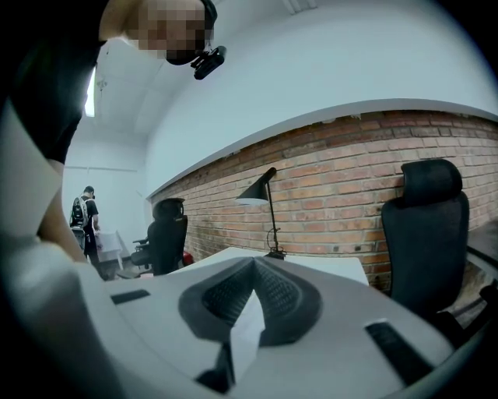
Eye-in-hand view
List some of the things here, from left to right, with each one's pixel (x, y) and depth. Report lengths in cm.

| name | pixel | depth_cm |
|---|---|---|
| black office chair | [161, 252] | 66.1 |
| red object | [187, 258] | 119.4 |
| black desk lamp | [259, 192] | 48.7 |

